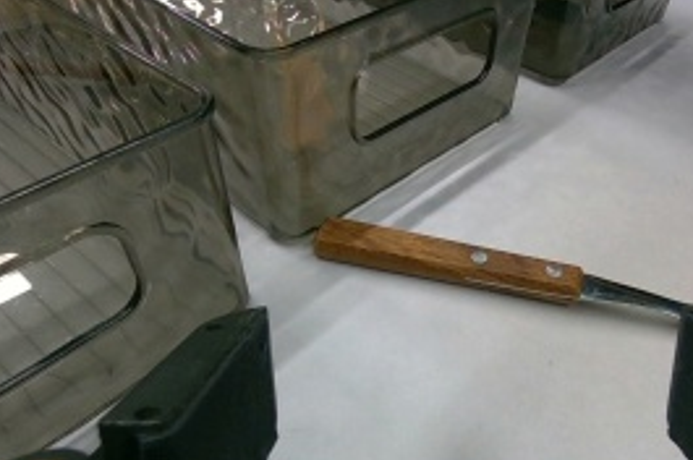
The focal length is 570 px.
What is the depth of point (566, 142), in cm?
28.2
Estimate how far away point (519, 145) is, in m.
0.28
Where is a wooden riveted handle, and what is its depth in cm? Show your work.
Position in the image: (349, 241)
Edges: (318, 235), (582, 288)
Apparent span = sqrt((582 - 318)^2 + (288 - 235)^2) = 269 px
Physical span: about 9.7 cm
Depth = focal length * physical span / apparent span = 570 * 9.7 / 269 = 20.6 cm
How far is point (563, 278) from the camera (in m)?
0.20
